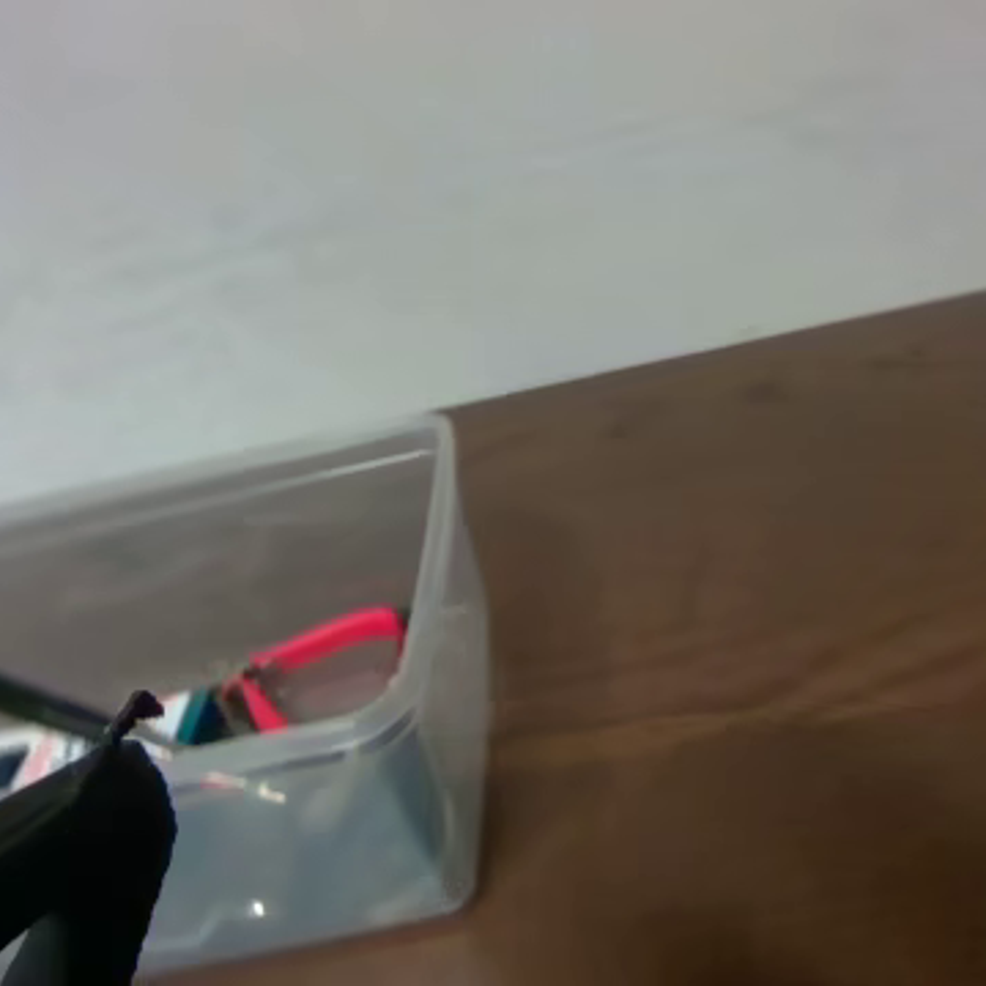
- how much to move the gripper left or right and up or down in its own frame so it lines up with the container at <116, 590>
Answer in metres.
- left: 0.220 metres, down: 0.141 metres
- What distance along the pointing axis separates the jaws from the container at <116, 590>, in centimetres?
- approx. 28.0 centimetres
